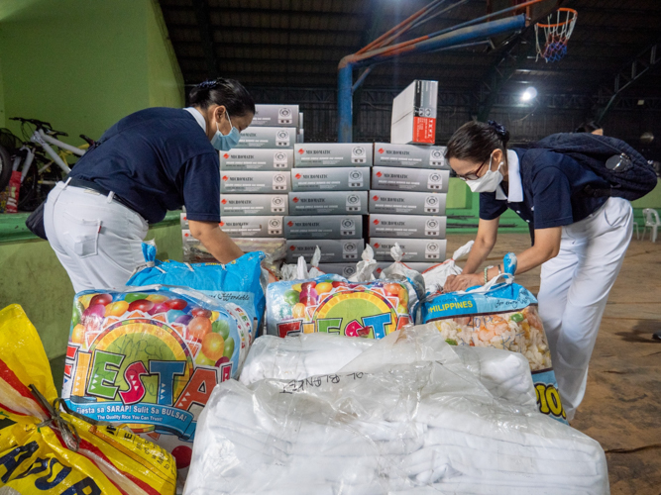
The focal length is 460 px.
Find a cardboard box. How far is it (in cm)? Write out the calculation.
Location: (328, 203)
Endpoints: (289, 203), (367, 202)
Apparent size = sqrt((367 - 289)^2 + (203 - 202)^2) = 78 px
Real size ≈ 42.5 cm
Distance from the camera = focal length * real size / apparent size = 460 * 42.5 / 78 = 250.6 cm
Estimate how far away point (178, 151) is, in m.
1.384
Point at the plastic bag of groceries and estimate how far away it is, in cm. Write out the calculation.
Location: (152, 358)
Endpoints: (64, 374), (249, 343)
Apparent size = sqrt((249 - 64)^2 + (374 - 343)^2) = 188 px
Real size ≈ 36.8 cm
Distance from the camera = focal length * real size / apparent size = 460 * 36.8 / 188 = 90.0 cm
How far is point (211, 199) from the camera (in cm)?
136.9
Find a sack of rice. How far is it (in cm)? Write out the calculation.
Location: (498, 331)
Endpoints: (441, 293), (566, 420)
Apparent size = sqrt((566 - 441)^2 + (420 - 293)^2) = 178 px
Real size ≈ 45.6 cm
Distance from the camera = focal length * real size / apparent size = 460 * 45.6 / 178 = 117.8 cm
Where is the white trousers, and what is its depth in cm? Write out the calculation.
Location: (582, 293)
Endpoints: (568, 418), (609, 198)
Apparent size = sqrt((609 - 568)^2 + (418 - 198)^2) = 224 px
Real size ≈ 87.1 cm
Distance from the camera = focal length * real size / apparent size = 460 * 87.1 / 224 = 178.9 cm
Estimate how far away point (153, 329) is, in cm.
90.5
